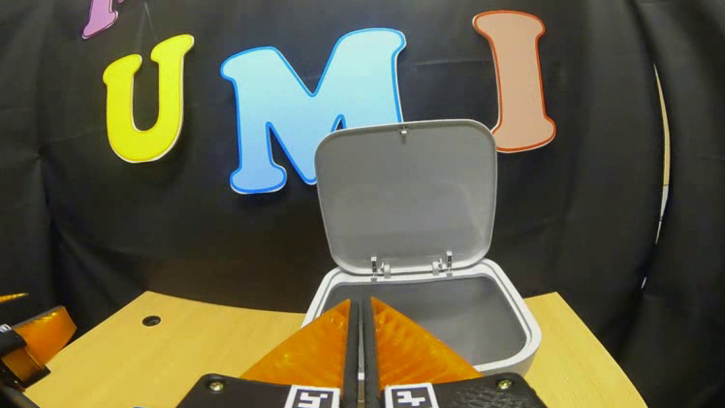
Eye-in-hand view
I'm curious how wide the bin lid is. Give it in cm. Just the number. 18.7
